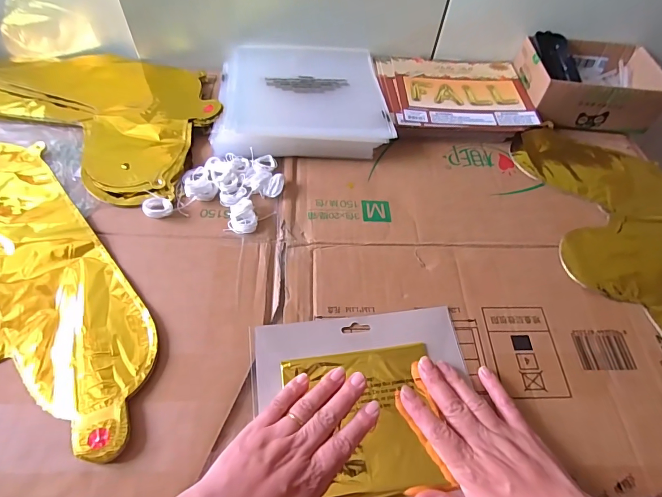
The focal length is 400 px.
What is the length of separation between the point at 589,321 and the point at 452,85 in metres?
0.381

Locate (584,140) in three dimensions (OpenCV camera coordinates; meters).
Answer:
(0.375, -0.161, 0.587)

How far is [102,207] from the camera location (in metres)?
0.449

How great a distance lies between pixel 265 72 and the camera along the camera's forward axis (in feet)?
1.903

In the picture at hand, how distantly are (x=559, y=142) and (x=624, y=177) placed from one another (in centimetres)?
9.8

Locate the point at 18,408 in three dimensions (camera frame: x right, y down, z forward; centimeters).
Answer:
(-26.0, 13.3, 33.0)

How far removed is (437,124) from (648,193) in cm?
28.4

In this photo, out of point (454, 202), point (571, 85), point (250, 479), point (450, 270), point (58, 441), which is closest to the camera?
point (250, 479)

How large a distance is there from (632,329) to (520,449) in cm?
20.5

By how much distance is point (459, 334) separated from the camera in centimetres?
39.4

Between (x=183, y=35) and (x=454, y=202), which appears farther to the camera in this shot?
(x=183, y=35)

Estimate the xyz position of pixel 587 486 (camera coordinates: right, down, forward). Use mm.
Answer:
(212, 197, 328)

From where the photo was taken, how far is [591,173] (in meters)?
0.531

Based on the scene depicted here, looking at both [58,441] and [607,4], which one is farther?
[607,4]

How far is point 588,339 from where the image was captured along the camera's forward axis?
1.315 feet

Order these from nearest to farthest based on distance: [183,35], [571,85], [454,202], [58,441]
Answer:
[58,441]
[454,202]
[571,85]
[183,35]

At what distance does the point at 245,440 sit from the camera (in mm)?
312

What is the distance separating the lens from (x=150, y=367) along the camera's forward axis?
1.159 feet

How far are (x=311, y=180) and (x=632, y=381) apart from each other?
0.398m

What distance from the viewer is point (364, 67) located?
1.994 ft

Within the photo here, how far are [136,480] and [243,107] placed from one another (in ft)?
1.398

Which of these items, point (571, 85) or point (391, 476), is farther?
point (571, 85)

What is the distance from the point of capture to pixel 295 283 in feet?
1.356
